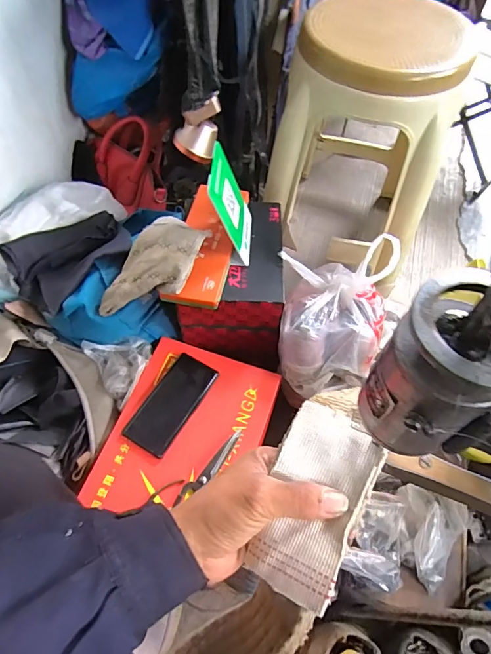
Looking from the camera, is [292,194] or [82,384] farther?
[292,194]

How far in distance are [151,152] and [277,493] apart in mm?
763

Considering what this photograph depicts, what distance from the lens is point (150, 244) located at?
62.1 centimetres

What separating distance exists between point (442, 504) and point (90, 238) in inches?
25.88

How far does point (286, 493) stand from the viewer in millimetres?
292

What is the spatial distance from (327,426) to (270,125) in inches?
26.78

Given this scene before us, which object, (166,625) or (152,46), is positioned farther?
(152,46)

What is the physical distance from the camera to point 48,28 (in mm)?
716

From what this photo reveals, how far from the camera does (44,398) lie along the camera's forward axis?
0.648m

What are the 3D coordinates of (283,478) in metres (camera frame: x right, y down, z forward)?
(0.029, 0.113, 0.316)

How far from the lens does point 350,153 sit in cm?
99.2

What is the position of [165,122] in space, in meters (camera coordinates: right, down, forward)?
(-0.159, -0.403, 0.837)

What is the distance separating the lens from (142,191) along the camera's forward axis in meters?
0.862

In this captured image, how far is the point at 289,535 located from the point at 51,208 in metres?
0.641

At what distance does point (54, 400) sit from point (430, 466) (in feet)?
1.733

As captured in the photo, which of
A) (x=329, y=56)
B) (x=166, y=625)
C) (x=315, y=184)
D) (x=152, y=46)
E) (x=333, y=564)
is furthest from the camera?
(x=315, y=184)

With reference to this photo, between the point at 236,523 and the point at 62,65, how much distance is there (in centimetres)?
84.5

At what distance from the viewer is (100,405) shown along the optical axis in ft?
2.136

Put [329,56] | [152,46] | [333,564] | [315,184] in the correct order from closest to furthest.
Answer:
1. [333,564]
2. [329,56]
3. [152,46]
4. [315,184]

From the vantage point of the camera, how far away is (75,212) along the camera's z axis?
727 millimetres

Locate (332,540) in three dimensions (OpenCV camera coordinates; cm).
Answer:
(6.1, 15.0, 29.7)

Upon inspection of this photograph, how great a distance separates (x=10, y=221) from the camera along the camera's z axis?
692 mm

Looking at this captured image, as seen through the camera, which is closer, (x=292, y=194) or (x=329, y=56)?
(x=329, y=56)
